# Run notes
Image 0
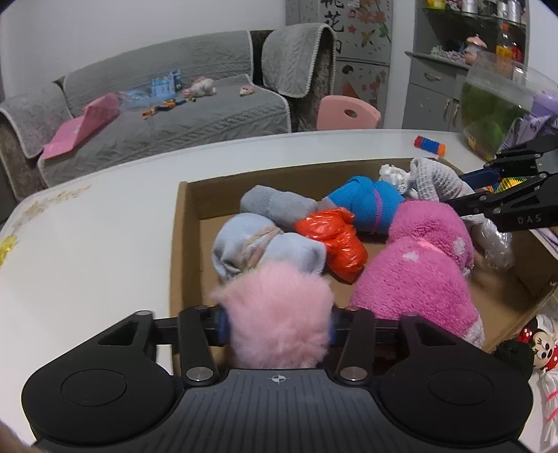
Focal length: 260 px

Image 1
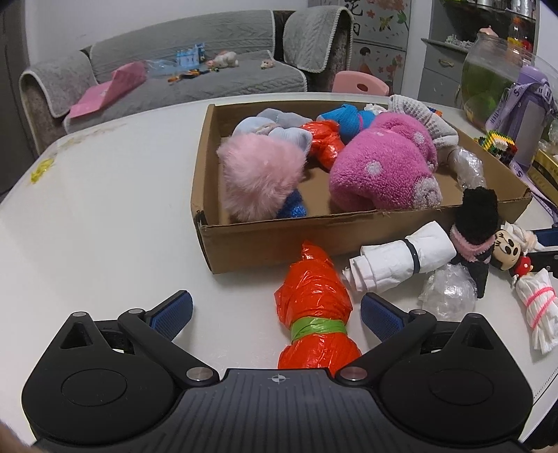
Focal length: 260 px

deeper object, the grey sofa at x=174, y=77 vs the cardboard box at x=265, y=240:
The grey sofa.
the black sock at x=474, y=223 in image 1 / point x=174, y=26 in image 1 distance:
1733 millimeters.
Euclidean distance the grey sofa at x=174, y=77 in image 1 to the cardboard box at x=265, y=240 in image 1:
1228 millimeters.
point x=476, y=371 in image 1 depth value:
48 millimeters.
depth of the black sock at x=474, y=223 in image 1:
138 millimeters.
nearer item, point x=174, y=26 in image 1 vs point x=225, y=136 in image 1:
Point x=225, y=136 in image 1.
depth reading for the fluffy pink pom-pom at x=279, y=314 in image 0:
109 millimeters.
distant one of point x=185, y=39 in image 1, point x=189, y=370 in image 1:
Point x=185, y=39 in image 1.
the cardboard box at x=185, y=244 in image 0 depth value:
176 millimeters.
